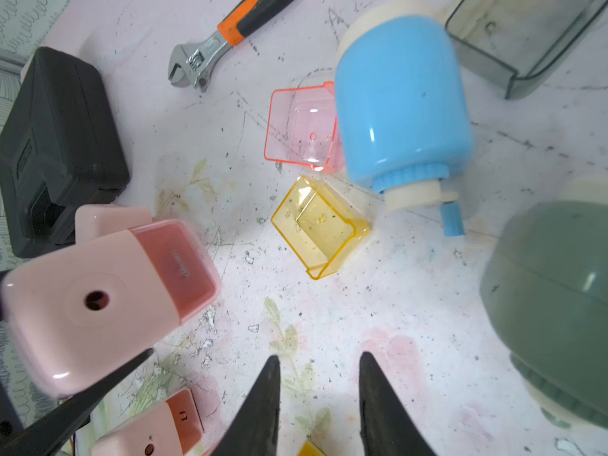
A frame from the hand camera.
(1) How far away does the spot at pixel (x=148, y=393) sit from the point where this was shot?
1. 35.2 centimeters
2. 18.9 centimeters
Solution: 1. 35.2 centimeters
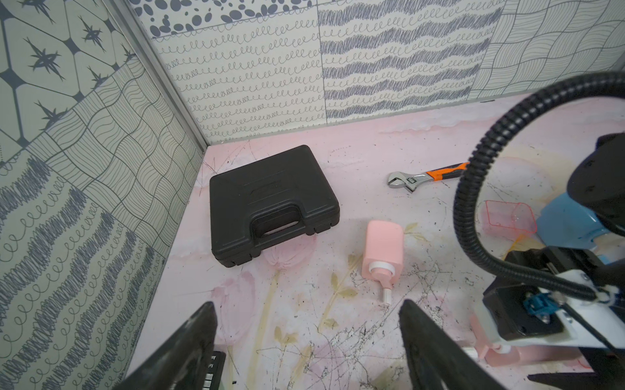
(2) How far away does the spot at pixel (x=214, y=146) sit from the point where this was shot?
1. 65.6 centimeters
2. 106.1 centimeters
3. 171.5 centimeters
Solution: 1. 65.6 centimeters
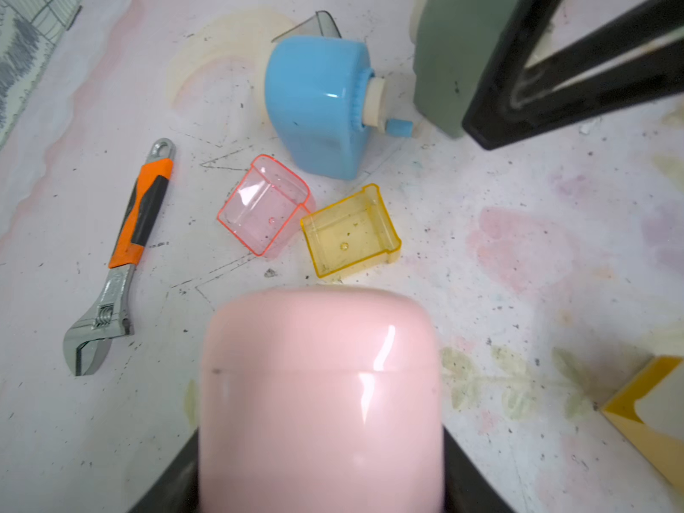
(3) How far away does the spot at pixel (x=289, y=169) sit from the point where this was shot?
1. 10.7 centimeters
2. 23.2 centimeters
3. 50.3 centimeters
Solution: 2. 23.2 centimeters
